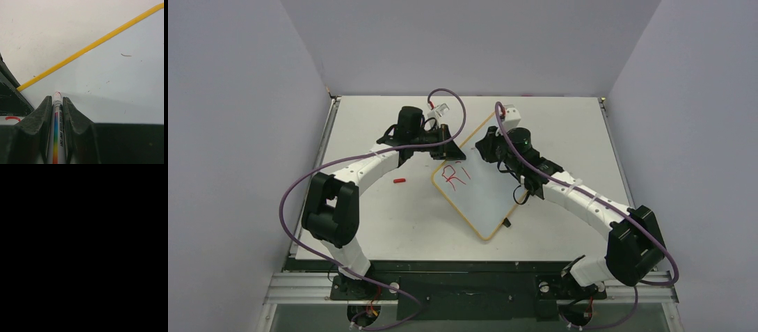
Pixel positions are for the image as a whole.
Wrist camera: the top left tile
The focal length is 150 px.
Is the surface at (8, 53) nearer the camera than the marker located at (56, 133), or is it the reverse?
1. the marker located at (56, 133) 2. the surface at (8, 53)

1

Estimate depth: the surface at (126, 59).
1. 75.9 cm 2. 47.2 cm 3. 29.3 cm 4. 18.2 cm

4

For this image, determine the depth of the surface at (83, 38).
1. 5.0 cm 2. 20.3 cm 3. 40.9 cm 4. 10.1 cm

3

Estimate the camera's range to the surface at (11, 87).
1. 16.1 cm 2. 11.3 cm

1

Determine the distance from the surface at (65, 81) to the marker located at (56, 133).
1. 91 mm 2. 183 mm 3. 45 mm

1

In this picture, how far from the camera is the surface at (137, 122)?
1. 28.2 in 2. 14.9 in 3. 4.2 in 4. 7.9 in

4

